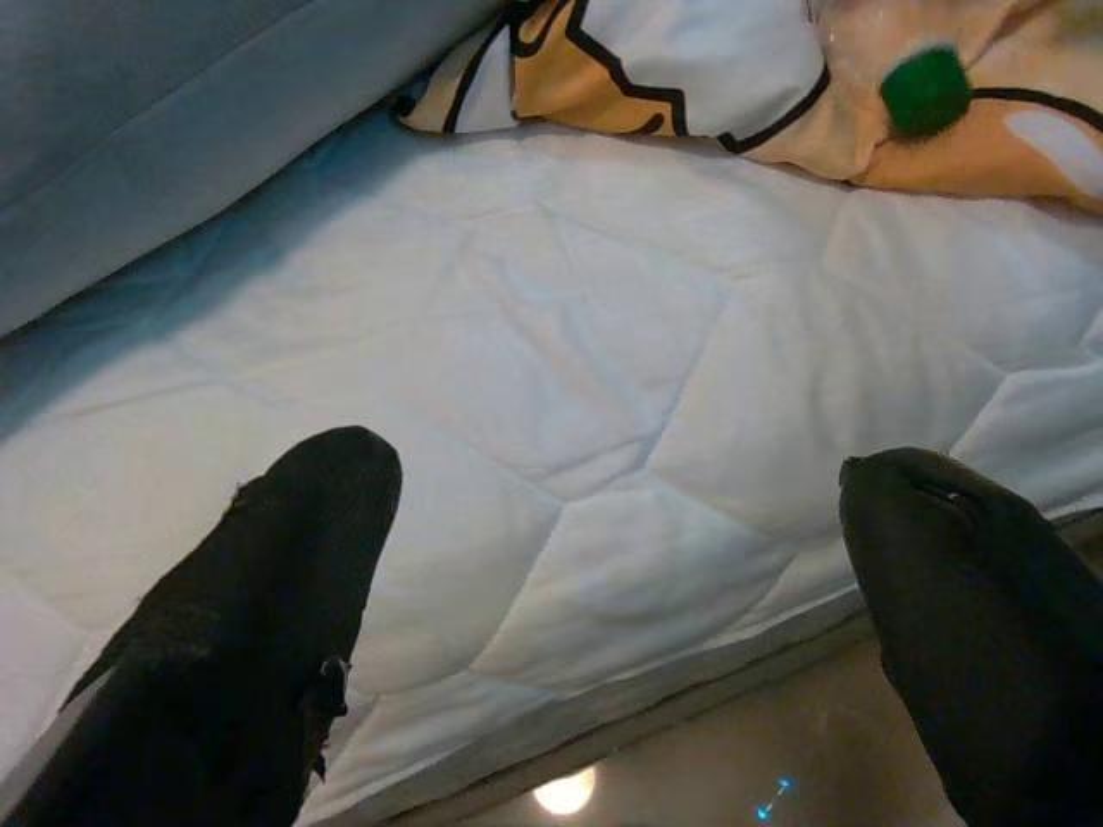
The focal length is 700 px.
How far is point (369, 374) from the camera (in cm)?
28.5
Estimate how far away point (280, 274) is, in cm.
30.7
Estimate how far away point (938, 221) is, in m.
0.278
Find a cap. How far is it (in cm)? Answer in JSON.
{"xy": [929, 90], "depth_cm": 26.3}
